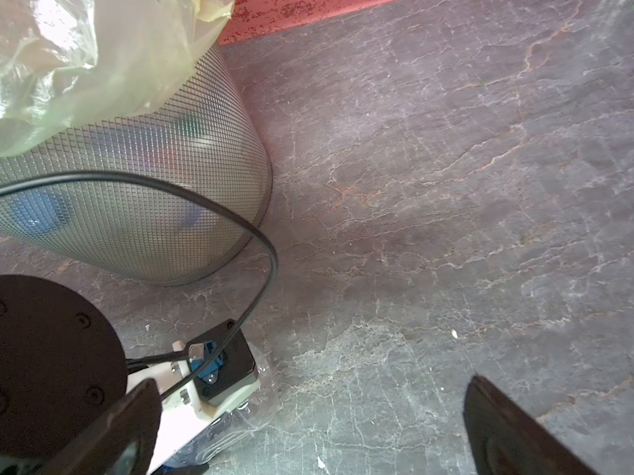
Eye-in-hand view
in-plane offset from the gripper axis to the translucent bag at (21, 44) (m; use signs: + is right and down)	(-0.100, -0.089)
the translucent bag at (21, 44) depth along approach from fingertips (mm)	64
